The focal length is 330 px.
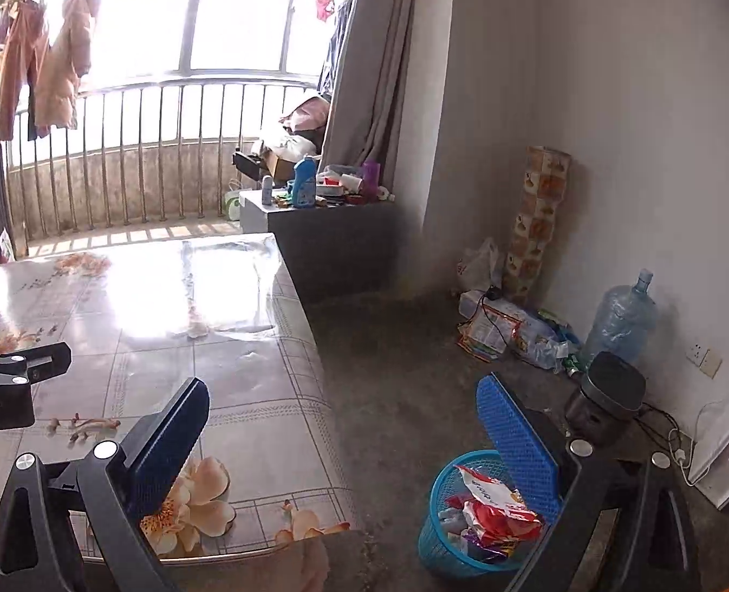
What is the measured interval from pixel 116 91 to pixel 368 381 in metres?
2.415

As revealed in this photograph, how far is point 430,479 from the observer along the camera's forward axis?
0.721 m

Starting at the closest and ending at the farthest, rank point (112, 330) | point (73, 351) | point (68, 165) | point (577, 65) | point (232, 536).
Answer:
1. point (232, 536)
2. point (73, 351)
3. point (112, 330)
4. point (577, 65)
5. point (68, 165)

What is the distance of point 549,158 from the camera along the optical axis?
3.750 feet

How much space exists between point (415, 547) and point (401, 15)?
192.6cm

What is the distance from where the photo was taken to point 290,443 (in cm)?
25.8

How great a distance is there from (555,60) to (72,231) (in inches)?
129.78

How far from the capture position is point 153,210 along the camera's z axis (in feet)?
6.758

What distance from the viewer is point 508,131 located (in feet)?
4.401

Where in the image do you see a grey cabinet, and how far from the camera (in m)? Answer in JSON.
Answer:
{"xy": [334, 239], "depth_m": 1.300}

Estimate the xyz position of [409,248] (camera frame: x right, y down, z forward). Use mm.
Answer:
(202, -214, 1485)

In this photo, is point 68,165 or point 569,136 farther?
point 68,165

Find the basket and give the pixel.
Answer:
(444,552)

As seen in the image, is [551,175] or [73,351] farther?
[551,175]

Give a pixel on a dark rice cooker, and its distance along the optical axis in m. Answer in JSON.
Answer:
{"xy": [604, 396], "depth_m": 0.752}

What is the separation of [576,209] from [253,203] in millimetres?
1409

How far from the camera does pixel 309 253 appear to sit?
1.262 metres

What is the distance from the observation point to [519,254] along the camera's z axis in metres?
1.421

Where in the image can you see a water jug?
(620, 316)

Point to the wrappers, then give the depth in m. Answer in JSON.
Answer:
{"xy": [497, 512], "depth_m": 0.406}

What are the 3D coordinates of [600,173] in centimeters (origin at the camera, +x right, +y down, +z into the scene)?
(105.1, -52.4, 112.5)

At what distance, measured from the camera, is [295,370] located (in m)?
0.345
